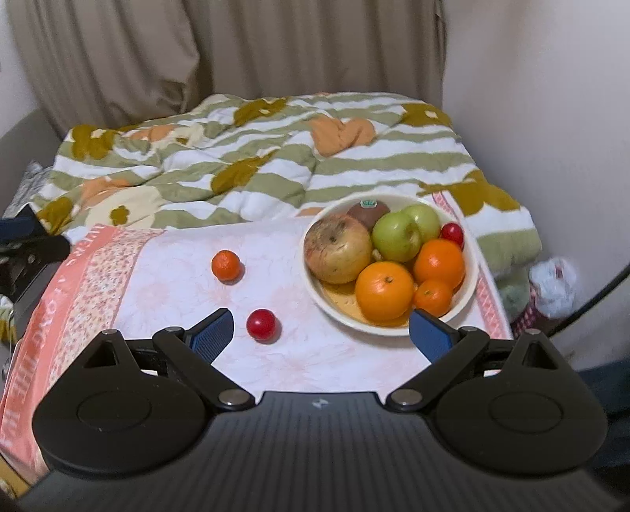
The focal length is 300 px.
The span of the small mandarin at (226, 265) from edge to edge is 4cm.
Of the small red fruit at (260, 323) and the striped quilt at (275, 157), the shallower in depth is the small red fruit.
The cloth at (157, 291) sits 34cm from the camera.
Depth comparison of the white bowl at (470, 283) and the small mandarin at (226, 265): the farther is the small mandarin.
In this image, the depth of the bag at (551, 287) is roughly 56cm.
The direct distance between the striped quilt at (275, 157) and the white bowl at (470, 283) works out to 63cm.
